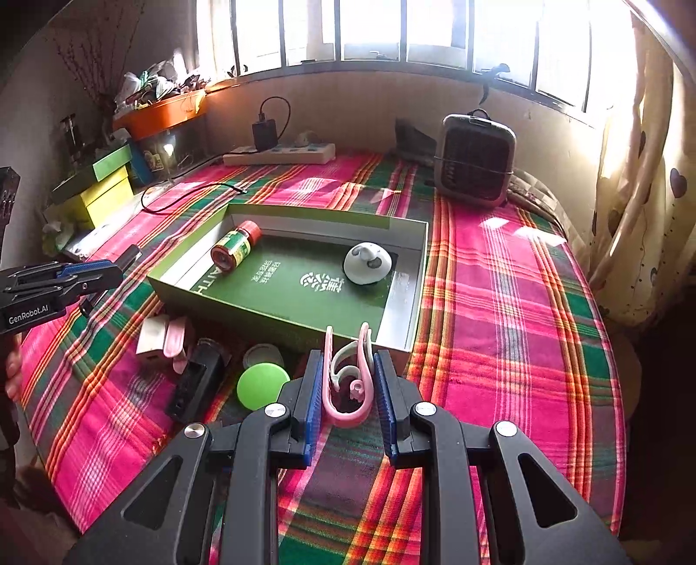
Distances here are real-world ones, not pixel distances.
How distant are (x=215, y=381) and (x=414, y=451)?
0.501ft

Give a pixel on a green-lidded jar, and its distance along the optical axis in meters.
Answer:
(260, 385), 0.145 meters

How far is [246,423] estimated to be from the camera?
7.1 centimetres

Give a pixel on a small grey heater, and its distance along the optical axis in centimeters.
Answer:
[476, 157], 31.2 centimeters

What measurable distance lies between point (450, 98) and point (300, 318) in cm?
51.6

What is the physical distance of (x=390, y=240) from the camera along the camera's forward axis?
270 millimetres

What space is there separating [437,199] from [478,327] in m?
0.240

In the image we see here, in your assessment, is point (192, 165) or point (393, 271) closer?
point (393, 271)

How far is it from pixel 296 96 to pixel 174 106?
0.307 m

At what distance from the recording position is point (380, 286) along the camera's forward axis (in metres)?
0.238

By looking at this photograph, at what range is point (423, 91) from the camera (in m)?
0.415

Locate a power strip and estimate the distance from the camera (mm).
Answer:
(282, 155), 490 mm

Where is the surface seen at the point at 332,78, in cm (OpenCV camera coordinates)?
(-3.1, -46.8, 44.7)

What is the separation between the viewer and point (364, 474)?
0.132 metres

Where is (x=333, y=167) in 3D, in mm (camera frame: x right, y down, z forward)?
(-24, -235, 468)

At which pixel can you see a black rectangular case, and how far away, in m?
(195, 382), 0.153 m

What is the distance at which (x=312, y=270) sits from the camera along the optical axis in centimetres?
25.5

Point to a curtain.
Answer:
(643, 174)

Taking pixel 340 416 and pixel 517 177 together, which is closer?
pixel 340 416

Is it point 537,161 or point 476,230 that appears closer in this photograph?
point 476,230

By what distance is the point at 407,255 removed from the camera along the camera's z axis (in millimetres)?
264

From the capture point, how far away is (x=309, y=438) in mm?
71
